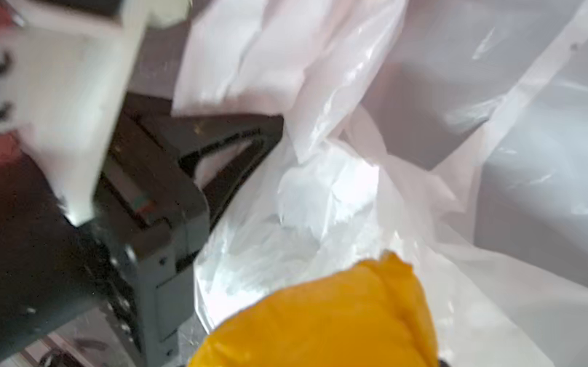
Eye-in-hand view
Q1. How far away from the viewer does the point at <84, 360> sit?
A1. roughly 49.0 cm

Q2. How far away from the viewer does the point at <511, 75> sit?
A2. roughly 24.7 cm

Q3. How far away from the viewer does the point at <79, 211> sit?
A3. roughly 15.5 cm

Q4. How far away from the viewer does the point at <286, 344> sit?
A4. roughly 8.4 cm

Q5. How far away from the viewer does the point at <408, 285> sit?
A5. roughly 9.5 cm

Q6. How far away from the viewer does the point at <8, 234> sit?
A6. roughly 15.9 cm

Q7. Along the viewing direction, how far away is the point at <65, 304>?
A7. roughly 17.3 cm

